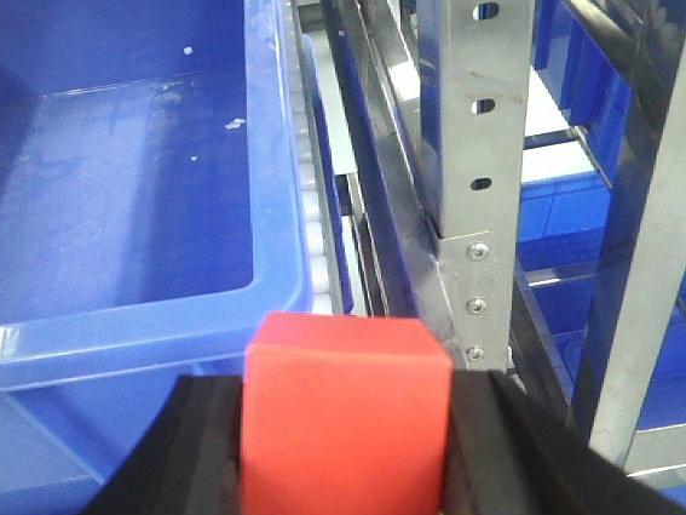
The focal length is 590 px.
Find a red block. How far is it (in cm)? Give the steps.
Pixel: (345, 430)
Endpoints: (241, 429), (447, 437)
Size in the image = √((447 - 241)² + (437 - 429)²) = 206 px
Real size ≈ 3.3 cm
Depth = focal length · real size / size in the image = 590 · 3.3 / 206 = 9.5 cm
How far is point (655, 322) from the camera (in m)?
0.416
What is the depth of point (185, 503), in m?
0.077
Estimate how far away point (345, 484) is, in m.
0.097
